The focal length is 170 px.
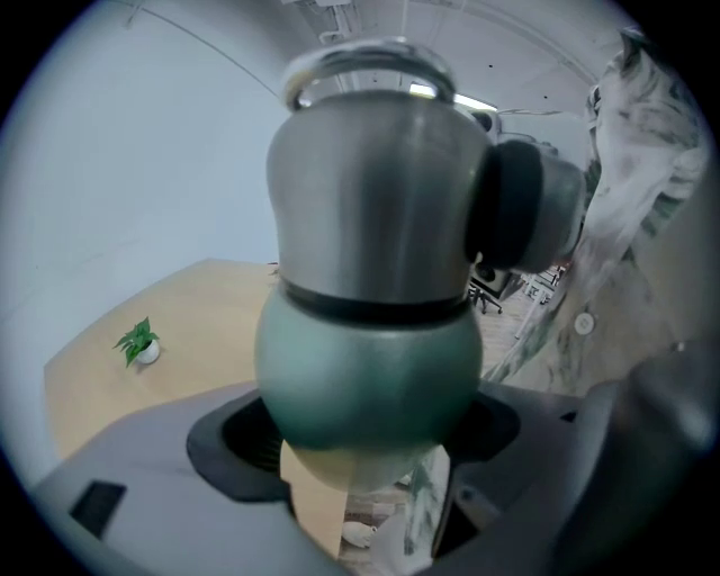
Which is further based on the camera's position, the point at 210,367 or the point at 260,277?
the point at 260,277

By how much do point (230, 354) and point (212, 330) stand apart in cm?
13.4

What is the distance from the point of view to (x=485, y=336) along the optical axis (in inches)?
74.06

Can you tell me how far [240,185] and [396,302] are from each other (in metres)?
1.656

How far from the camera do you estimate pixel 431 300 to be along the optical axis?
8.5cm

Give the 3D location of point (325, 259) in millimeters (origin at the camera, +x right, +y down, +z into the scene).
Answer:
(-17, -14, 83)

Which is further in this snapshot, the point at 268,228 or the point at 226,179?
the point at 268,228

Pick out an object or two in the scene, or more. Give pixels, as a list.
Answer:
- green-bodied travel cup (366, 370)
- small potted plant (137, 342)

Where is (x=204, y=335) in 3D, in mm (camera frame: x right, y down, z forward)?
(-442, 139, 375)

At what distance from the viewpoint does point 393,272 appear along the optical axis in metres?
0.081

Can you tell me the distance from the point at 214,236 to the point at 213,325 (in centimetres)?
93.9

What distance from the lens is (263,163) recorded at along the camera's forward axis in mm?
1306

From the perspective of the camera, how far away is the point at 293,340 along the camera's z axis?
8.5cm

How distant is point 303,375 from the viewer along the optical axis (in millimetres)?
83

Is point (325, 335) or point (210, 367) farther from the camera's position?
point (210, 367)

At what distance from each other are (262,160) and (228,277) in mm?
1334

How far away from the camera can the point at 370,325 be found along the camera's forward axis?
0.084 metres

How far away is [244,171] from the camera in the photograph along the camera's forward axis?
3.610ft
